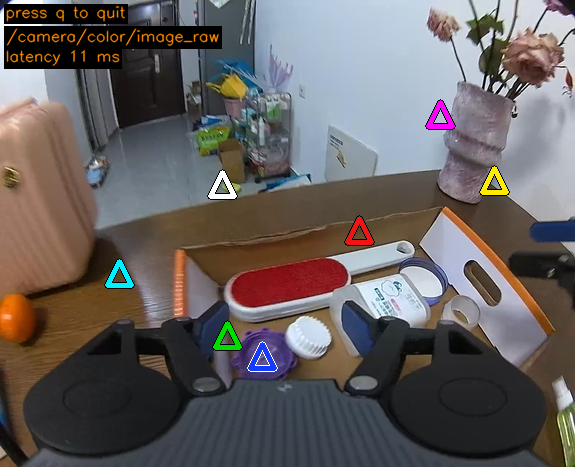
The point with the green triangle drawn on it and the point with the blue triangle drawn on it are 0.048 meters apart.
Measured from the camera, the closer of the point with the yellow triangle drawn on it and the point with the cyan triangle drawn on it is the point with the cyan triangle drawn on it.
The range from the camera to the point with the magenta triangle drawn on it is 0.672 meters.
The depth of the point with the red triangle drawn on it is 0.288 meters.
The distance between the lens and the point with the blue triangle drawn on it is 0.210 meters.
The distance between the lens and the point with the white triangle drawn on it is 1.908 meters.
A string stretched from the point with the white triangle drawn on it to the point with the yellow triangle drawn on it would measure 1.721 meters.
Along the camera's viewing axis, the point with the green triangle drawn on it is 0.241 meters out.
